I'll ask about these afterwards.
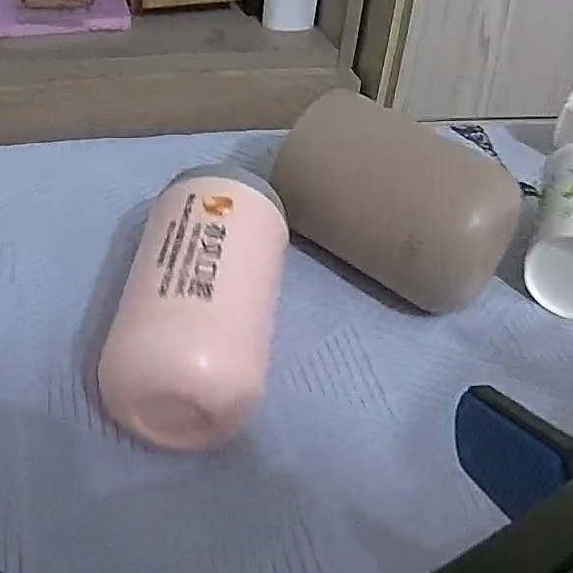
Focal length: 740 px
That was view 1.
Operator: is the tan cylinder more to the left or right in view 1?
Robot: right
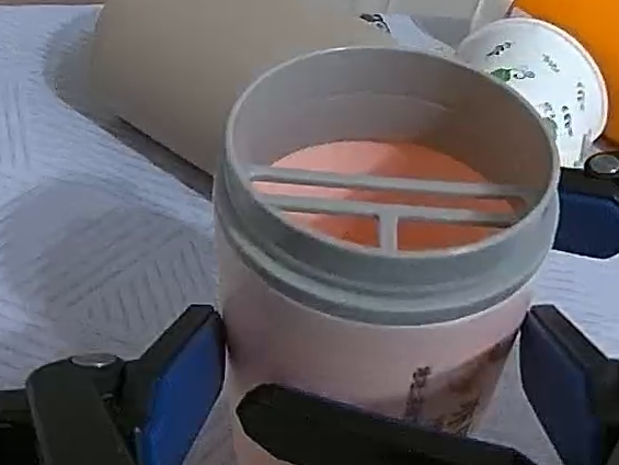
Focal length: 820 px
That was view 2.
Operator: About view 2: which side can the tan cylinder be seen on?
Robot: left
